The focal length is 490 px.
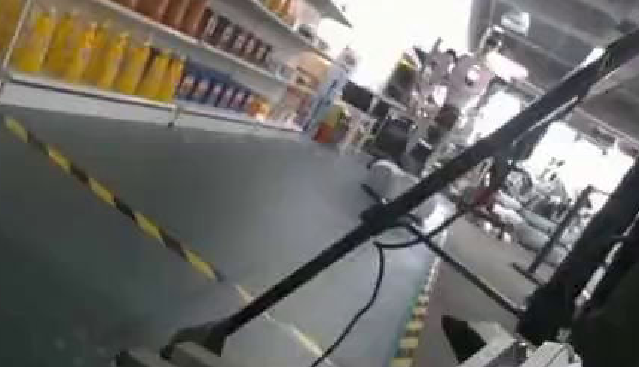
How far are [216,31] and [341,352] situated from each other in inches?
69.28

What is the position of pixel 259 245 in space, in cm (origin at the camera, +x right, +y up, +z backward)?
(-20.2, -20.9, -163.8)

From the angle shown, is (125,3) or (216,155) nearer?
(125,3)

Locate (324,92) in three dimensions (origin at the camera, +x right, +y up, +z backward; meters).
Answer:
(0.042, 0.753, -4.178)

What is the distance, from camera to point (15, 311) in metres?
0.782

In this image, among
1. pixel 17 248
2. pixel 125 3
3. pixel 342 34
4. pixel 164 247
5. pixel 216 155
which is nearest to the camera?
pixel 17 248

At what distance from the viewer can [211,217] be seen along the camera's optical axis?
163.5cm

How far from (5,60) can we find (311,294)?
1165 millimetres

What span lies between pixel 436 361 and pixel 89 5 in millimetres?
1652

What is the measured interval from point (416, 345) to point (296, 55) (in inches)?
99.67

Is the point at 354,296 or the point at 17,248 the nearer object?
the point at 17,248

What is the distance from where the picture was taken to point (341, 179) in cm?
370.4

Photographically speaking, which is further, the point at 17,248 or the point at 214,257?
the point at 214,257

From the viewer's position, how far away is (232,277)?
4.334 ft

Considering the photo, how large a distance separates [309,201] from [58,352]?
1.842 meters

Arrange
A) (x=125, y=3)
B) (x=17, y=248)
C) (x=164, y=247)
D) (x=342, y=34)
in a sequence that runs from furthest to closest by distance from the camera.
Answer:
(x=342, y=34) > (x=125, y=3) > (x=164, y=247) > (x=17, y=248)

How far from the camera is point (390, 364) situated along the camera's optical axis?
132.4cm

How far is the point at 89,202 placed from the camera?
1.275 meters

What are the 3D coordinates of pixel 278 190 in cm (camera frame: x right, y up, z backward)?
(-20.0, -3.9, -240.8)

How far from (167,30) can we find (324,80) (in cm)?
214.0

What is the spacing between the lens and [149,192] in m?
1.554

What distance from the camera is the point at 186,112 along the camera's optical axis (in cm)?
244.4

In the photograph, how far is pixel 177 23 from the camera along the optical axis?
2072 mm
